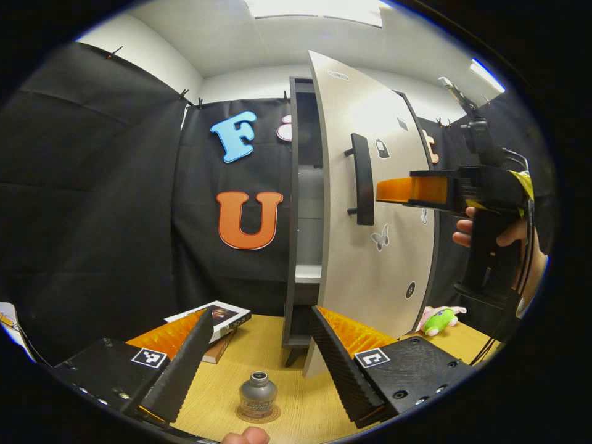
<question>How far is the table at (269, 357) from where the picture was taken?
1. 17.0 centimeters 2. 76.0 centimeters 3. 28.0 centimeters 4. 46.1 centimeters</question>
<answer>4</answer>
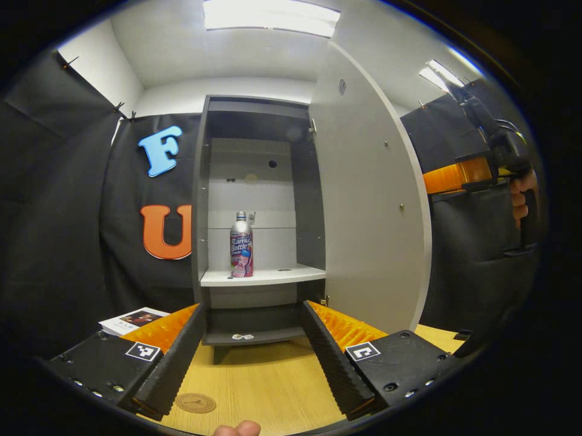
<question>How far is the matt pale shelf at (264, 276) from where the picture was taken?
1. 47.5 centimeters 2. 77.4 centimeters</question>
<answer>1</answer>
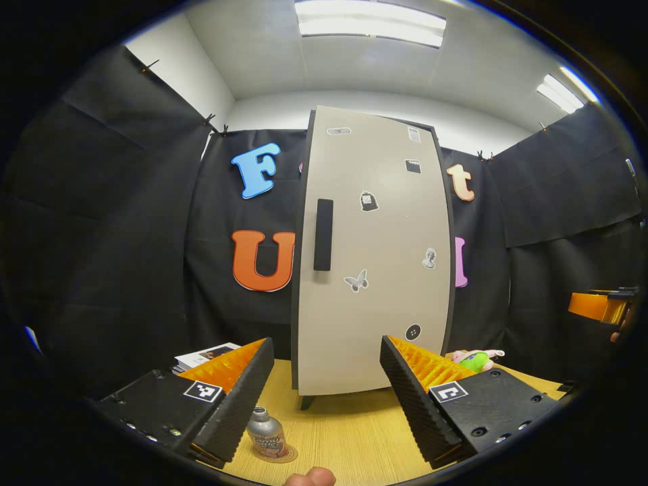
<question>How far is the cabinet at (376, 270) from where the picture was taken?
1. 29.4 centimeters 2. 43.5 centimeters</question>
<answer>2</answer>
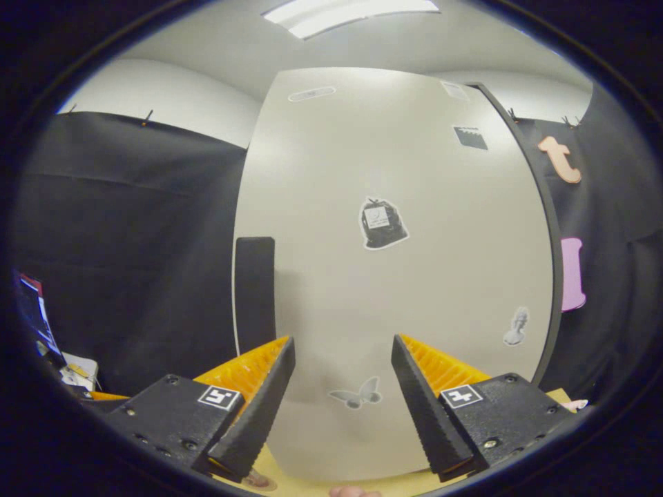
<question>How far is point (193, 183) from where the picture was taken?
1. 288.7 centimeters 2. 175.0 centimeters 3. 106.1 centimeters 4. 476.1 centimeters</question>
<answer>3</answer>
